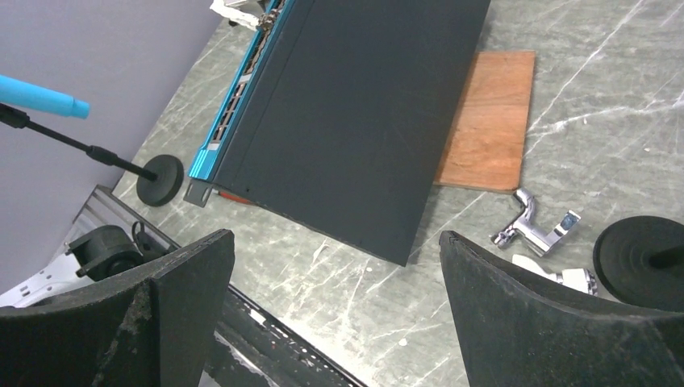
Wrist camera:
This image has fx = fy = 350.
The arm's lateral step to align the jaws with the wooden board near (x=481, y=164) is 19.0cm right.
The remaining forward travel before the fingers are even with the wooden board is 26.2cm.
